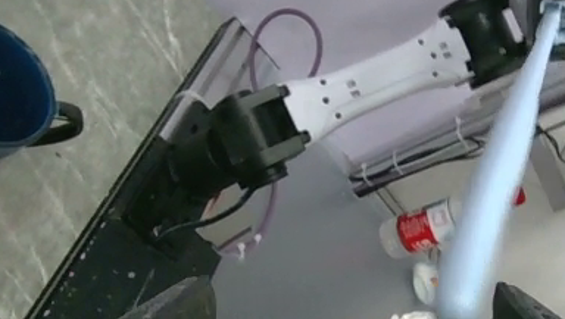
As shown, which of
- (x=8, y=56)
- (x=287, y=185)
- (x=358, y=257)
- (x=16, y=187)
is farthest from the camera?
(x=358, y=257)

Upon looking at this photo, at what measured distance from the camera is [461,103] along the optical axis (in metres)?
0.90

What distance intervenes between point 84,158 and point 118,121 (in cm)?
6.4

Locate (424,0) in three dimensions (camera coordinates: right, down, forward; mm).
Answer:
(185, -204, 821)

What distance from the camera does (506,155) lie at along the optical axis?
126 mm

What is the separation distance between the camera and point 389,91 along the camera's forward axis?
23.88 inches

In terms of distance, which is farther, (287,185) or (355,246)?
(355,246)

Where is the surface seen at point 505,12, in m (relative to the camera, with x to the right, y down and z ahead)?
(0.243, -0.160, 0.680)

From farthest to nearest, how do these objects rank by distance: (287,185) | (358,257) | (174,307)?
(358,257) → (287,185) → (174,307)

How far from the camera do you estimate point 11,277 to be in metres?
0.51

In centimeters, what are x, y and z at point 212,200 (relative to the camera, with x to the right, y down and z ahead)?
(-7.1, 4.5, 69.4)

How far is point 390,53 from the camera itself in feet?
2.03

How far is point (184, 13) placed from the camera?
2.683 ft

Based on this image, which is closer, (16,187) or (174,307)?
(174,307)

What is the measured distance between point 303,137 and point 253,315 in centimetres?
21.4

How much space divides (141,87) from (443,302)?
63.8 centimetres

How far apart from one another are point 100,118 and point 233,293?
21.6 centimetres

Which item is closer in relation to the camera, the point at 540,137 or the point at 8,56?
the point at 8,56

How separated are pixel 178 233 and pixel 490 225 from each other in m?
0.55

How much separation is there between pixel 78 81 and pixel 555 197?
67.0cm

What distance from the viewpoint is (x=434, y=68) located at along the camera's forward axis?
2.018ft

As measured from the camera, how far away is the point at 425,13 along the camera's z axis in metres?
0.83

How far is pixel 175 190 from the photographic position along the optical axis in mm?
652
